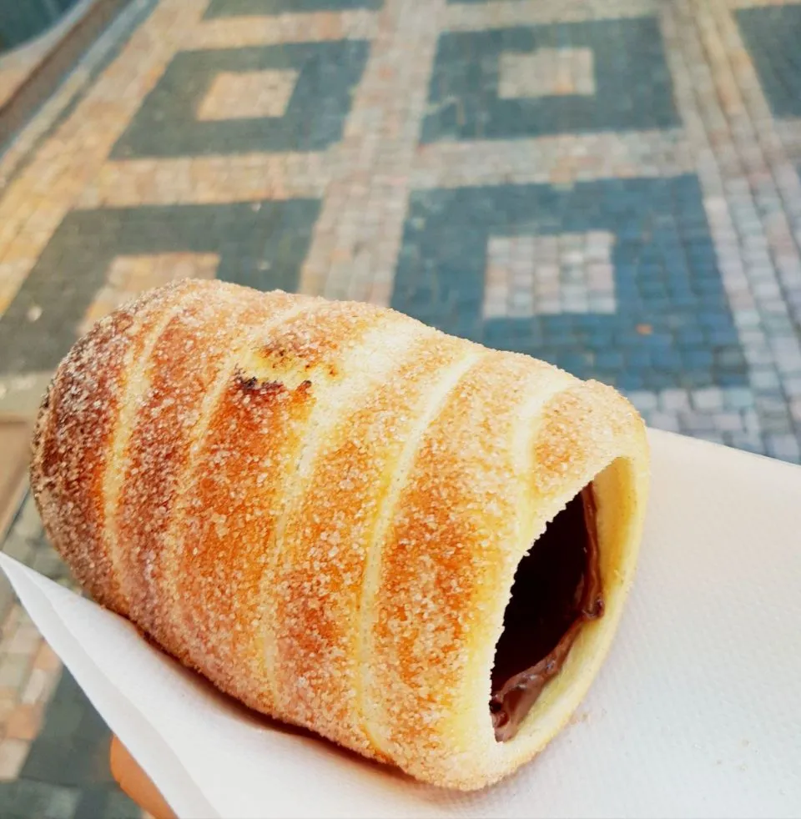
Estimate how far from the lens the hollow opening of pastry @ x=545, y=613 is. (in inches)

8.2in

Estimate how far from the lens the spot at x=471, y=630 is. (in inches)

7.2in

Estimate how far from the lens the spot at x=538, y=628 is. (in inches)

8.2in

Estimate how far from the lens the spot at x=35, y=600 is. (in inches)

7.8in

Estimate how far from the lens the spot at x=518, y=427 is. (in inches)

7.6in

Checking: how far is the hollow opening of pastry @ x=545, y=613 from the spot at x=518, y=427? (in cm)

3.6cm

